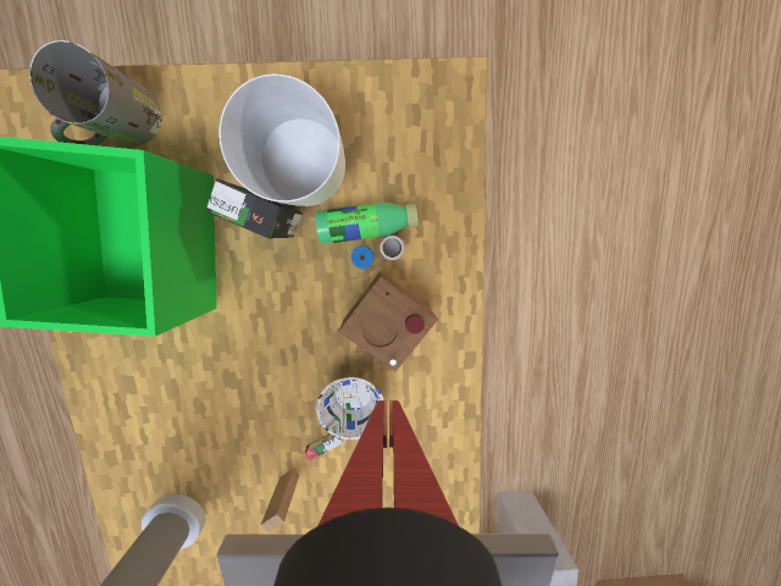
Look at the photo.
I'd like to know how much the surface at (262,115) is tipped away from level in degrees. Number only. 87
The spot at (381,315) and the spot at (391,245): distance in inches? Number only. 3.9
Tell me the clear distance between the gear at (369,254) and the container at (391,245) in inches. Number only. 0.4
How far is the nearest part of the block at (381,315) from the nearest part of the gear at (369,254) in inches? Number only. 0.6
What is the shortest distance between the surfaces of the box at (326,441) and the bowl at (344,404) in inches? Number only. 1.1
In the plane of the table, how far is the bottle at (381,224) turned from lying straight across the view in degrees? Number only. 8
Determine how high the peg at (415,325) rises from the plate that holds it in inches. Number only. 0.3
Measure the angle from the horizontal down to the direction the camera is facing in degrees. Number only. 79
